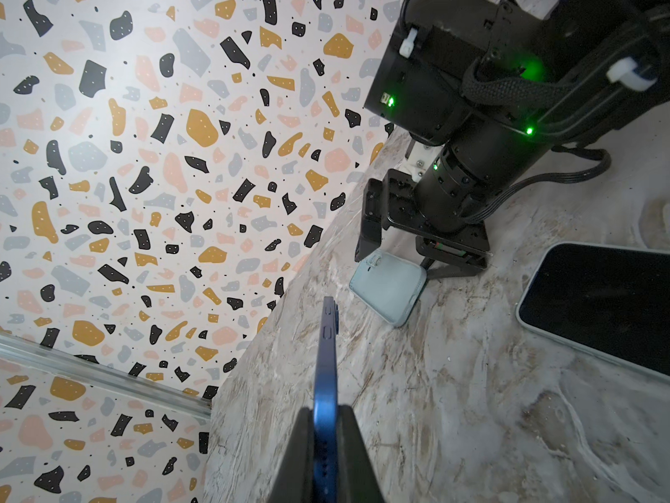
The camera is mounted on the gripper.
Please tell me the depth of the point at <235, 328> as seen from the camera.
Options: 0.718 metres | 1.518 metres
0.718 metres
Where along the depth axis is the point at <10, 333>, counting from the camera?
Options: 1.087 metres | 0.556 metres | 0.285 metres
0.556 metres
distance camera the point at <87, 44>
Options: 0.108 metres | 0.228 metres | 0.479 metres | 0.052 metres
0.479 metres
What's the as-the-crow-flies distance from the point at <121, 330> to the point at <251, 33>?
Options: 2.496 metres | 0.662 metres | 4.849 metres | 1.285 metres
0.662 metres
